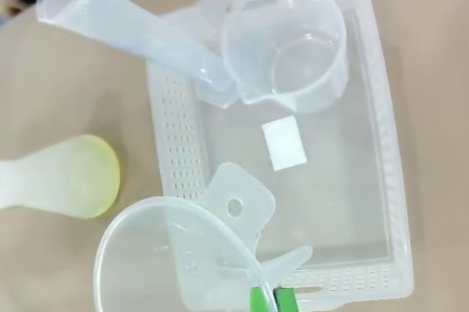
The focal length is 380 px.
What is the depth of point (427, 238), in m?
0.357
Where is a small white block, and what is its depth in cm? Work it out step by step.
Location: (283, 141)
Endpoints: (278, 120), (290, 166)
Span in pixels = √((290 − 278)² + (166 − 120)²) = 48 px
Actual span ≈ 5.0 cm
Depth = focal length × actual span ÷ span in pixels = 380 × 5.0 ÷ 48 = 39.6 cm
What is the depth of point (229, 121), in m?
0.402
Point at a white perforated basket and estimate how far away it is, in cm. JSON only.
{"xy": [341, 201], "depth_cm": 37.8}
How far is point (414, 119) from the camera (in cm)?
34.8
